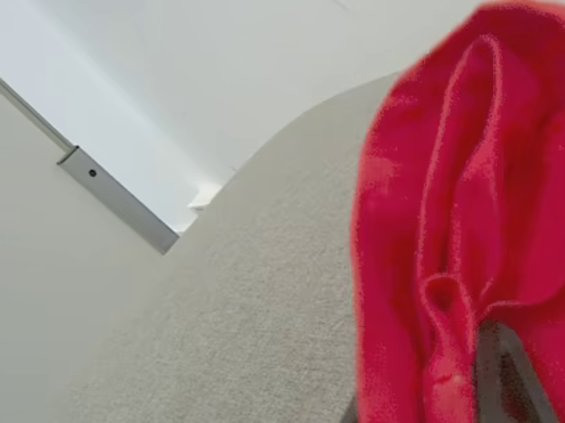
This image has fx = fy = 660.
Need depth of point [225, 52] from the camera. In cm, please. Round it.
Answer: It's 93 centimetres away.
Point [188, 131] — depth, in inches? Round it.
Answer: Maybe 44 inches.
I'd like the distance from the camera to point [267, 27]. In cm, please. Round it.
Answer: It's roughly 85 centimetres from the lens.
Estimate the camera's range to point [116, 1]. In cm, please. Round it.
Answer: It's 99 centimetres away.
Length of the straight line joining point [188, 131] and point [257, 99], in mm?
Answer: Close to 196 millimetres.
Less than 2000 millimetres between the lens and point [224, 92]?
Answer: Yes
